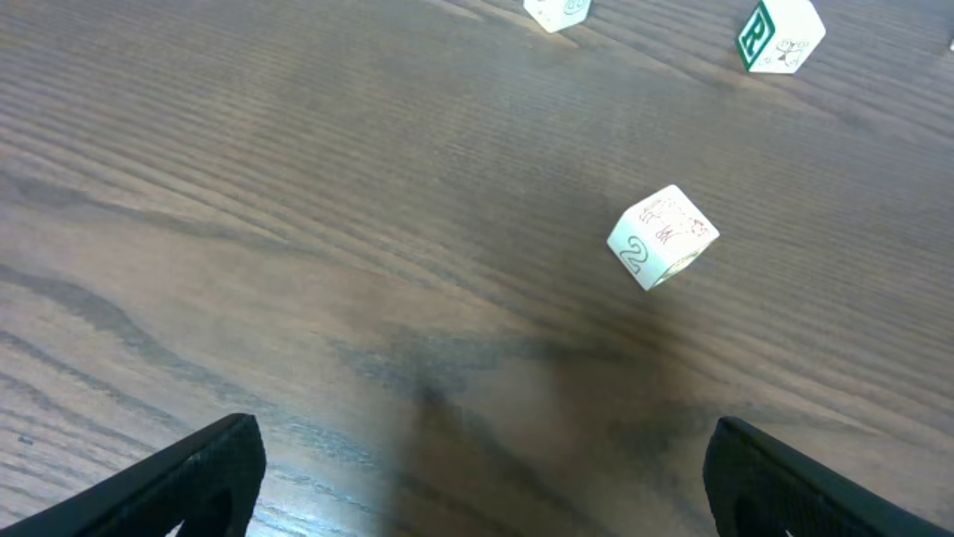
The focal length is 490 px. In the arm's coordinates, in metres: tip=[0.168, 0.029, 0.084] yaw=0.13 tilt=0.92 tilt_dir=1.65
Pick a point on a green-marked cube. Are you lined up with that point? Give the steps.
Green-marked cube: at (780, 38)
Where the gripper would land, going straight down: (457, 472)
Gap right in the picture ≈ 0.176 m
Gap up in the picture ≈ 0.230 m
Picture right, in the arm's axes = (cos(yaw), sin(yaw)) = (cos(0.13), sin(0.13)) = (0.992, 0.130)
Picture up, in the arm's axes = (-sin(yaw), cos(yaw)) = (-0.130, 0.992)
Move = gap right · picture right + gap up · picture up = 0.176 · (0.992, 0.130) + 0.230 · (-0.130, 0.992) = (0.145, 0.251) m
New position = tip + move = (0.168, 0.029) + (0.145, 0.251) = (0.313, 0.280) m
Length of the move = √(0.145² + 0.251²) = 0.290 m
Lined up (within 0.02 m)? 0.290 ≥ 0.02, so no
